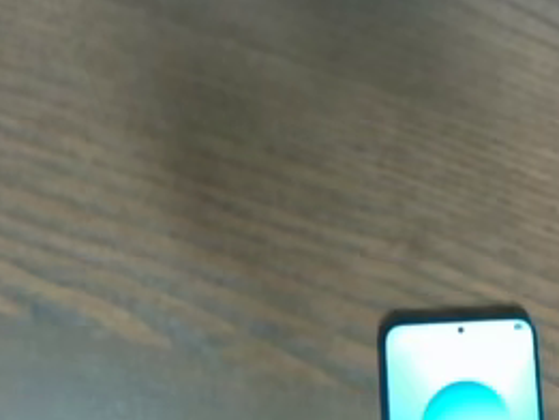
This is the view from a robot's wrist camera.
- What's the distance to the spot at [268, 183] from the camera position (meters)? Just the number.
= 0.321
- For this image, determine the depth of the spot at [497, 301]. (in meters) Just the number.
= 0.324
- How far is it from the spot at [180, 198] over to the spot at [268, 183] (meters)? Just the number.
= 0.039
